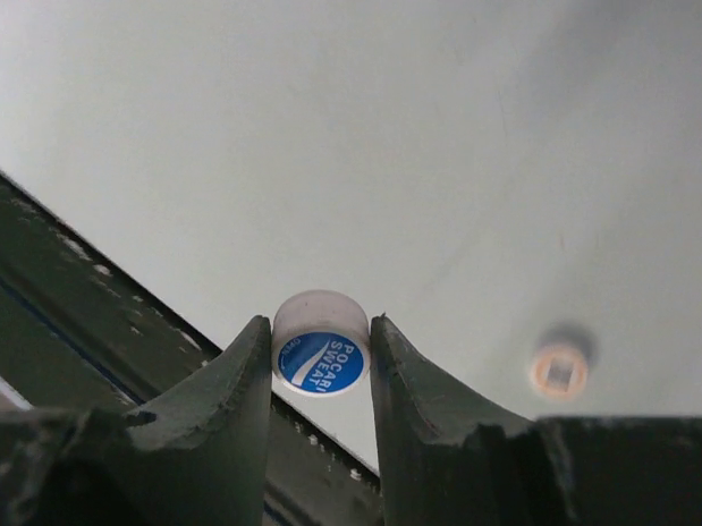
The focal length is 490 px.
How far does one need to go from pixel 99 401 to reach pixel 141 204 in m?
0.139

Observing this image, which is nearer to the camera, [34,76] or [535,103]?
[535,103]

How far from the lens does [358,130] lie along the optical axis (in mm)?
283

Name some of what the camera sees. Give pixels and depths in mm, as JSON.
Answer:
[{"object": "bottle cap", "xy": [322, 348], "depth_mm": 133}]

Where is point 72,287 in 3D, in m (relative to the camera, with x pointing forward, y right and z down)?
(0.322, -0.191, 0.017)

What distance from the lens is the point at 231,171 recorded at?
298 millimetres

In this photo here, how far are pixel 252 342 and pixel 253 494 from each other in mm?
34

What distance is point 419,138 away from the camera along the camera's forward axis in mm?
278

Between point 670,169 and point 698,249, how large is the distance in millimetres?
44

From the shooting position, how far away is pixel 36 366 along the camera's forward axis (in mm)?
330

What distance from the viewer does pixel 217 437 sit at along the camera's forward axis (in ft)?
0.241

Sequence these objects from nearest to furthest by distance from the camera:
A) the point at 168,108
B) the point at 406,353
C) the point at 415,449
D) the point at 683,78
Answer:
the point at 415,449
the point at 406,353
the point at 683,78
the point at 168,108

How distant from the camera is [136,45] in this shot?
0.301 m

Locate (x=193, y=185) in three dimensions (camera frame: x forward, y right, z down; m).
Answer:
(0.303, -0.100, -0.049)

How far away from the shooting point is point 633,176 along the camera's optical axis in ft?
0.860

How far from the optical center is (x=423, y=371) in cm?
9.8

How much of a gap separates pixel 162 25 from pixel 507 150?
8.73 inches

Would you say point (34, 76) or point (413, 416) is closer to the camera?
point (413, 416)
